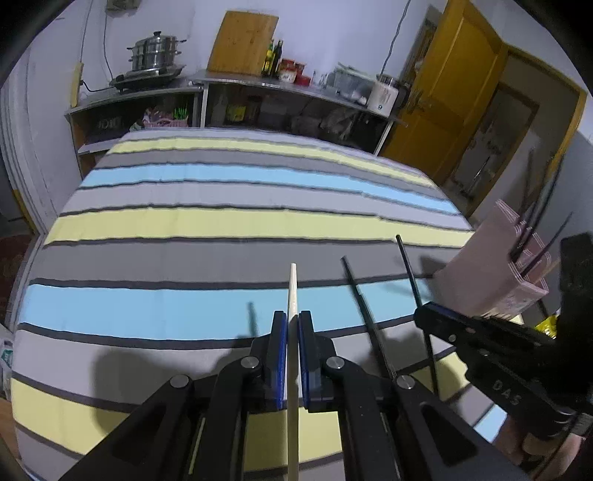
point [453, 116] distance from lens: 110.6 centimeters
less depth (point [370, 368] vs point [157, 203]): point [370, 368]
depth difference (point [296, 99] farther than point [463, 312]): 94.9 centimeters
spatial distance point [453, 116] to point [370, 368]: 184.1 centimeters
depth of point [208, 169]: 28.6 centimeters
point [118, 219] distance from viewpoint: 19.4 centimeters
